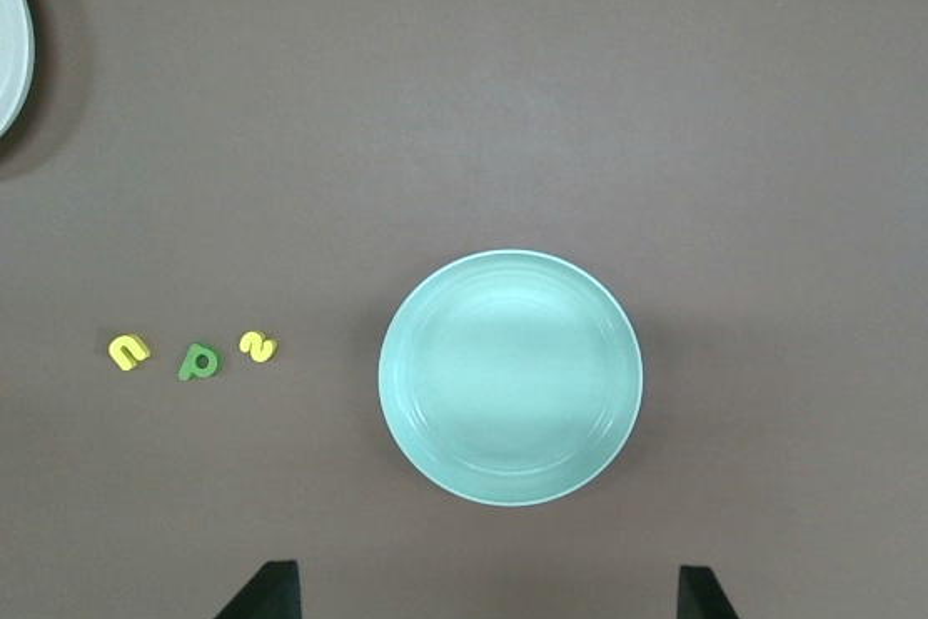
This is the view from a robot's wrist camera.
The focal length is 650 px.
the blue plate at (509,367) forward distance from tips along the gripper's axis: 34.4 cm
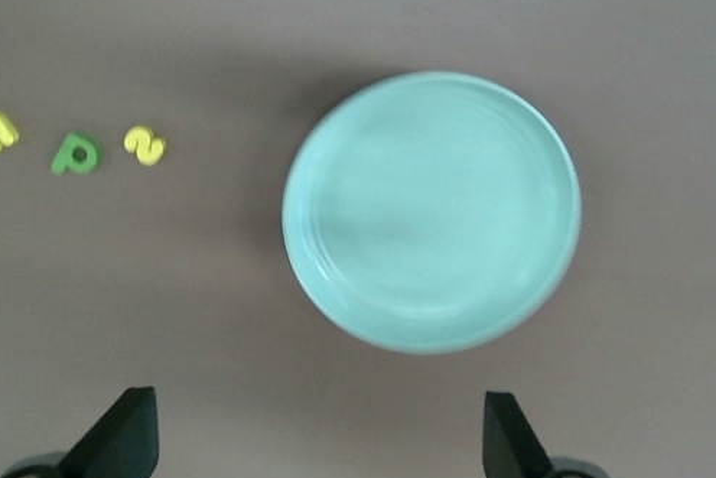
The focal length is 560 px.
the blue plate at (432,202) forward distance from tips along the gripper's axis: 23.3 cm
